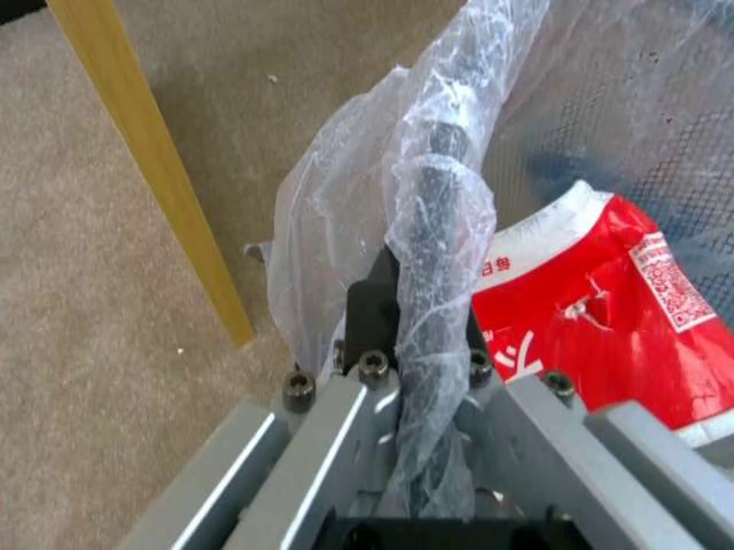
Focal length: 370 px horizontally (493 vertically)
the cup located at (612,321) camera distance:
17.0cm
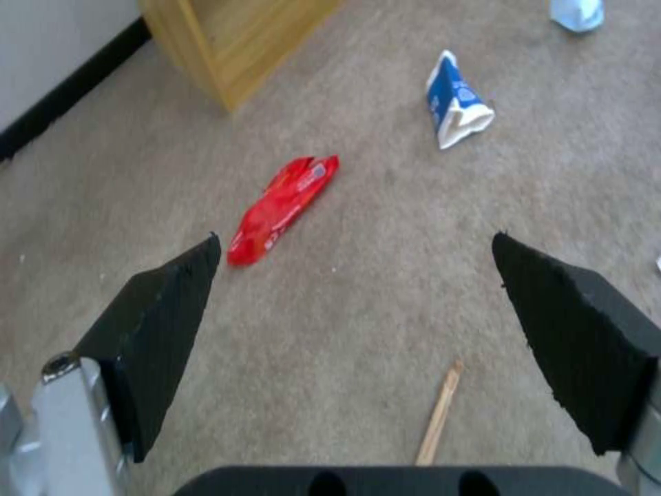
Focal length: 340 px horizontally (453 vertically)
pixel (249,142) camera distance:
65.3cm
